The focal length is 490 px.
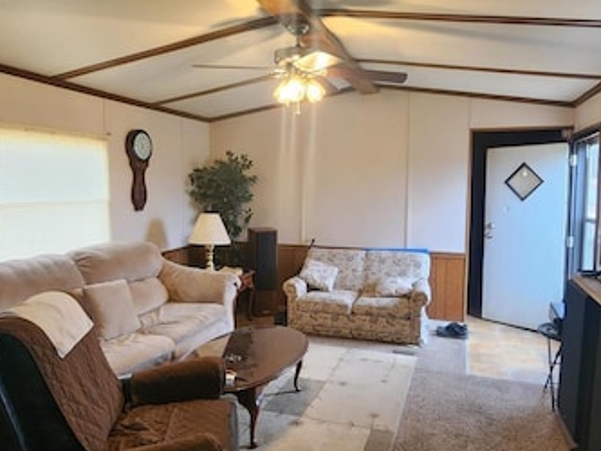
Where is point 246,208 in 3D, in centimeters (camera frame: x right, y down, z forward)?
(-66, -20, 591)

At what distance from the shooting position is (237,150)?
5881 millimetres

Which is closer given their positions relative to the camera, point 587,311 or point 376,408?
point 587,311

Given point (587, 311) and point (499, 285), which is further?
point (499, 285)

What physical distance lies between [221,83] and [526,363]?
11.7 feet

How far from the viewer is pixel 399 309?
4533 mm

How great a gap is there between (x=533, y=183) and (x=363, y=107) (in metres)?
1.94

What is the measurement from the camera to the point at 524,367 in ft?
13.2

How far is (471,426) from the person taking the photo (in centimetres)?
302

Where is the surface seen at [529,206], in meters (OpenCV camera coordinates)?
(2.36, -0.19, 5.10)

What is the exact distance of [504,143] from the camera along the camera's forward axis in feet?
18.4

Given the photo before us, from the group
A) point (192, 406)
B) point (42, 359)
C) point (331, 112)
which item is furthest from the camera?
point (331, 112)

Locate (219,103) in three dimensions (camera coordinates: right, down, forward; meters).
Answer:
(-0.86, -1.28, 5.18)

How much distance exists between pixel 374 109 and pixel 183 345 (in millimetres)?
3342

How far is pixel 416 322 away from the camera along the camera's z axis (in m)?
4.50

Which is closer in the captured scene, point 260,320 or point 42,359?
point 42,359

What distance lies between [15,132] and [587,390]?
3.91 meters

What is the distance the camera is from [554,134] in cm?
531

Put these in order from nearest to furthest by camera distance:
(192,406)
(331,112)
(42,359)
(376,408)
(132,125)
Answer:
(42,359), (192,406), (376,408), (132,125), (331,112)

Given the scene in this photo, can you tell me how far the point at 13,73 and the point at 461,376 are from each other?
392 cm

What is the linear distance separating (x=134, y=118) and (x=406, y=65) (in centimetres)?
253

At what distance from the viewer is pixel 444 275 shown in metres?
5.29

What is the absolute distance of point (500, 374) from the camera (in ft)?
12.7
